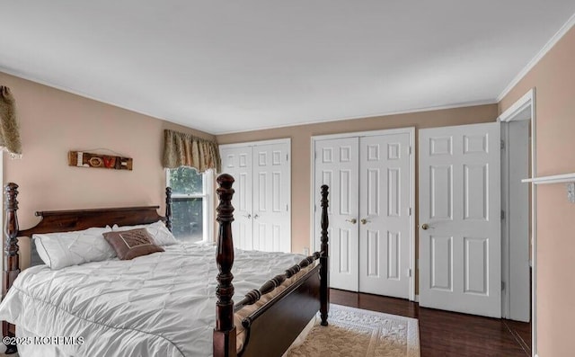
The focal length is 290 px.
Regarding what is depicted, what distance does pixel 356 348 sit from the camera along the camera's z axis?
2475 mm

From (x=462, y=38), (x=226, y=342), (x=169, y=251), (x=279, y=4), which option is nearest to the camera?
(x=226, y=342)

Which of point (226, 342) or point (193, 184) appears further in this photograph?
point (193, 184)

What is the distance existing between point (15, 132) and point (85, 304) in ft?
5.54

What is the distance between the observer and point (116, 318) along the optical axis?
1.56 m

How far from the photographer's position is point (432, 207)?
131 inches

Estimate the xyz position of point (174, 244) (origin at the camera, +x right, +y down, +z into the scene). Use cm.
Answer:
(-132, 77, 339)

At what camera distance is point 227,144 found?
488 cm

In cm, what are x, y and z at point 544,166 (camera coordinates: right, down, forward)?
(191, -9, 215)

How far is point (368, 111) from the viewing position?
3721mm

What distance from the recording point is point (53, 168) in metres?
2.77

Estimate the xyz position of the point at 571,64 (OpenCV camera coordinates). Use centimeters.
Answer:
(175, -70, 177)

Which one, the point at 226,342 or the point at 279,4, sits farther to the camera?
the point at 279,4

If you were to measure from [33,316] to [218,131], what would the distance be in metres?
3.38

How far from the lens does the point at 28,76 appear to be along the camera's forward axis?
101 inches

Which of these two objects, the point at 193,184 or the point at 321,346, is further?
the point at 193,184

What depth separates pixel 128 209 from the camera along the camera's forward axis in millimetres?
3369

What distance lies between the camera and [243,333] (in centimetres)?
154

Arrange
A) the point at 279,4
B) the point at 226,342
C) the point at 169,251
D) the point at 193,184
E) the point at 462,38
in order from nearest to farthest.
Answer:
the point at 226,342 < the point at 279,4 < the point at 462,38 < the point at 169,251 < the point at 193,184

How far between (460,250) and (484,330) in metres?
0.78

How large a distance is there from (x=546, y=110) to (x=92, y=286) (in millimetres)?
3417

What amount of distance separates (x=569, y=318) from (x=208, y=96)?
134 inches

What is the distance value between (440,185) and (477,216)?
0.48 m
